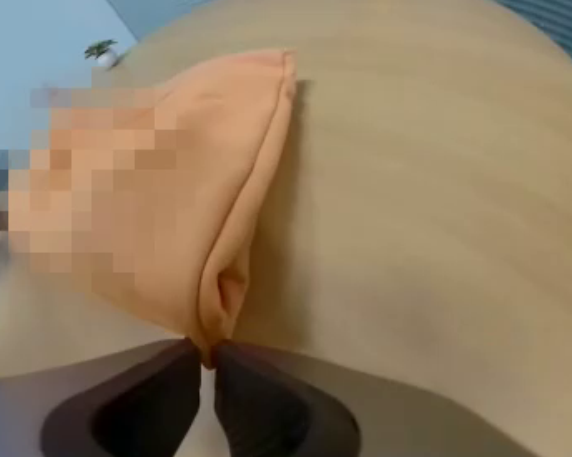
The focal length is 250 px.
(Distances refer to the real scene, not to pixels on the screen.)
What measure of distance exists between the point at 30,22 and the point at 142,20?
29.27 inches

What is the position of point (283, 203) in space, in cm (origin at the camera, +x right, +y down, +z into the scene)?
(-0.1, -1.6, 16.1)

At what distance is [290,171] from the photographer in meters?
0.17

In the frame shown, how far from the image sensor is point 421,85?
0.612 feet

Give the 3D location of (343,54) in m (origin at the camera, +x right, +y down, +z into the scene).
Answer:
(0.067, -0.173, 0.230)

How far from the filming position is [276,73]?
191 mm

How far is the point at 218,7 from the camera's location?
45.2 cm

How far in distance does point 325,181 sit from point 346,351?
0.10m

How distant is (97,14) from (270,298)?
2031mm

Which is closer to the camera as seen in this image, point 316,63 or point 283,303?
point 283,303

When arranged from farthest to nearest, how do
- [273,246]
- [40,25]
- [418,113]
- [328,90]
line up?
[40,25] → [328,90] → [418,113] → [273,246]

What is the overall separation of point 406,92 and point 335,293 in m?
0.17

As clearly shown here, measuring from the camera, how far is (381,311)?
0.12m

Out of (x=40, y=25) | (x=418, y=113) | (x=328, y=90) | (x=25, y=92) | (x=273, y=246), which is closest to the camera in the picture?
(x=273, y=246)

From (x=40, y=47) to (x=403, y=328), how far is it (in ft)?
6.82

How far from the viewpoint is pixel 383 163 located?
160 mm

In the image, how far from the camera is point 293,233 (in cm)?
15.0

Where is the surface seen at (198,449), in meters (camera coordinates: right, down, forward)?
(-0.036, 0.115, 0.101)

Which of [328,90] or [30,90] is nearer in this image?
[328,90]

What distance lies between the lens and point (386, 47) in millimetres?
221

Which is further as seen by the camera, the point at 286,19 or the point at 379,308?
the point at 286,19

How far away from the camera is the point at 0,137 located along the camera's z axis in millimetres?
928

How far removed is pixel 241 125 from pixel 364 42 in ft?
0.60
